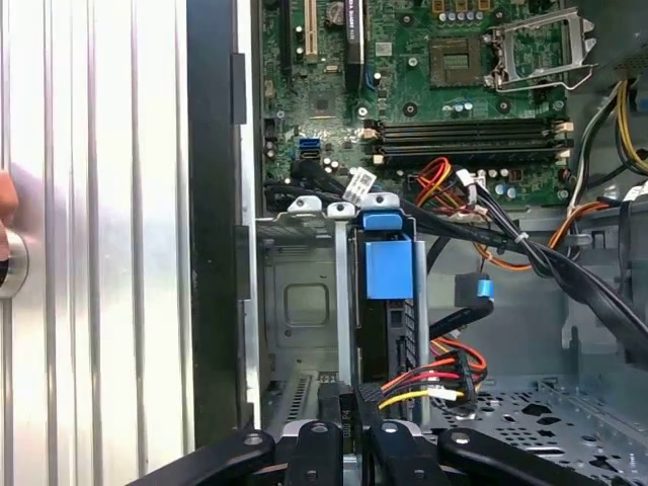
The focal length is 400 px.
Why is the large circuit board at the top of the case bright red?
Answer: It's green, not red.
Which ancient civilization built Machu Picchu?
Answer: The Inca
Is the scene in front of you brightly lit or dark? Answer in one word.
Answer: Bright
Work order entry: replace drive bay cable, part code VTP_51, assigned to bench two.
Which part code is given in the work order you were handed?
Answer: The part code in the work order is VTP_51.
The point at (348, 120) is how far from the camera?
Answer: 12.8 inches
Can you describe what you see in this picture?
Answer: I see the inside of an open desktop computer case with a green circuit board, bundles of cables and metal drive bays, next to a ridged silvery surface, with my black gripper at the bottom.
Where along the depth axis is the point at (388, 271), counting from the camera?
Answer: 7.2 inches
